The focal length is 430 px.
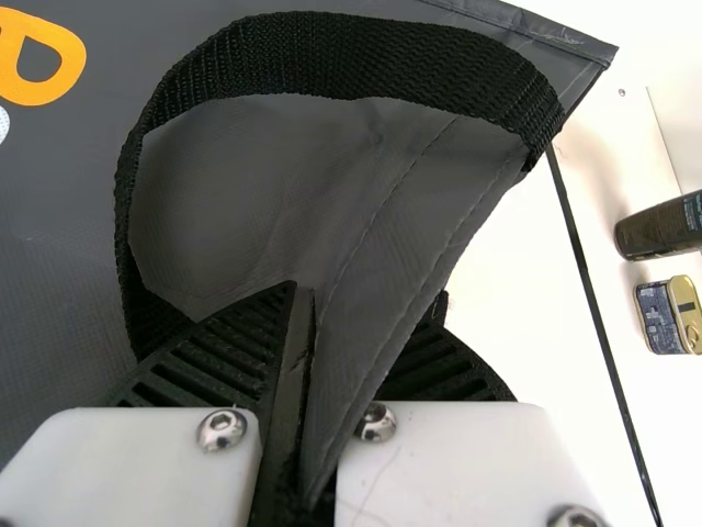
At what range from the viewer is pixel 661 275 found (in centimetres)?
61.6

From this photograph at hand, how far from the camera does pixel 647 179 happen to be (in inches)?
25.91

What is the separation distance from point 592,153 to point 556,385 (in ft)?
1.125

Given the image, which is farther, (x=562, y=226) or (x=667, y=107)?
(x=667, y=107)

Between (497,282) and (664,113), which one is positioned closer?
(497,282)

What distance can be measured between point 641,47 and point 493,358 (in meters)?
0.513

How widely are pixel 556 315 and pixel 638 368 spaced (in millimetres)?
155

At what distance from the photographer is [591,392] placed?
0.491 metres

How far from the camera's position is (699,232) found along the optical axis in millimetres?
494

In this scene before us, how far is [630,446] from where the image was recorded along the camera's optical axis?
19.65 inches

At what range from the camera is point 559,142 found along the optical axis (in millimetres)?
580

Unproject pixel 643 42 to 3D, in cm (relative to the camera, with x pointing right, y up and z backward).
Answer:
(40.9, 30.0, -59.3)

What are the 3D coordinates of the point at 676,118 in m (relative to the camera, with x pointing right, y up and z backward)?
(0.534, 0.228, -0.696)

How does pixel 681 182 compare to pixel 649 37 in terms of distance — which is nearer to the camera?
pixel 649 37

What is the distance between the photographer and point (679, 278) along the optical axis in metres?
0.547

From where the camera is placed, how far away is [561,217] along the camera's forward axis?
0.541 m

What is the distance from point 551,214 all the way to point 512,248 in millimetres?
90
